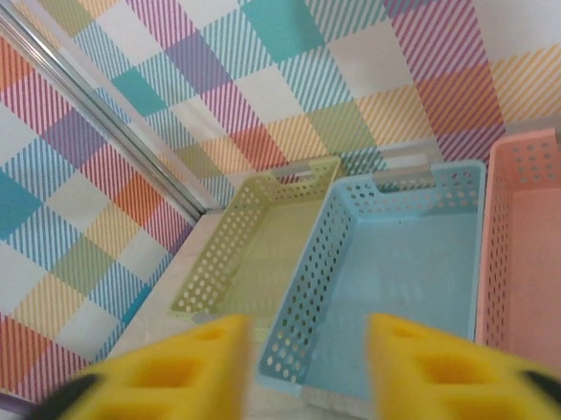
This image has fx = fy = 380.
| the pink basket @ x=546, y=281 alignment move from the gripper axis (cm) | right 24.8, down 18.0 |
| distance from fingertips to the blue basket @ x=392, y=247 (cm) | 44.4 |
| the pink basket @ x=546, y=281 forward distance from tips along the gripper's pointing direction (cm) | 23.6 |
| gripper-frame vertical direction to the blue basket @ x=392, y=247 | down |
